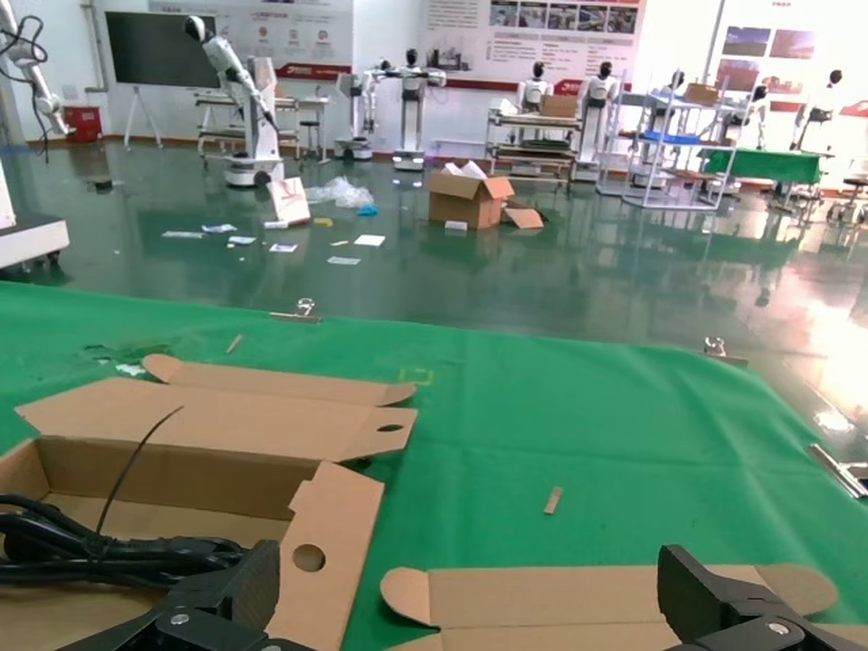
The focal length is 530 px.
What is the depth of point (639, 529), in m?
0.43
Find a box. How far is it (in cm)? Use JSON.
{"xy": [465, 200], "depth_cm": 403.0}
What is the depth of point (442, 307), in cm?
277.6
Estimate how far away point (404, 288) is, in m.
2.97
